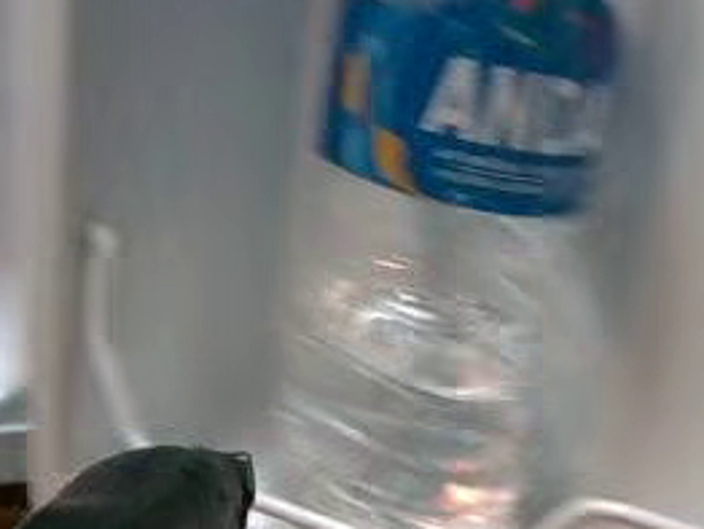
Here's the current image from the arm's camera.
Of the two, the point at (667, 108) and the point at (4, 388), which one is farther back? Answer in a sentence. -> Between the point at (667, 108) and the point at (4, 388), the object deeper in the scene is the point at (4, 388).
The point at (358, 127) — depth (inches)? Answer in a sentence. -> The point at (358, 127) appears at a camera distance of 8.9 in.
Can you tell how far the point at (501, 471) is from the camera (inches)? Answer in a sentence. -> The photo places the point at (501, 471) at a depth of 9.4 in.
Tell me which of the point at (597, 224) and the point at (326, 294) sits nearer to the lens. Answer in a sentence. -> Between the point at (326, 294) and the point at (597, 224), the nearer to the camera turns out to be the point at (597, 224).
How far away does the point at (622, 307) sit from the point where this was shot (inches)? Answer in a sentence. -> The estimated depth of the point at (622, 307) from the camera is 9.2 in.
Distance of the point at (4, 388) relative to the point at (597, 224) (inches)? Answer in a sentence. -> The real-world distance between the point at (597, 224) and the point at (4, 388) is approximately 10.0 in.
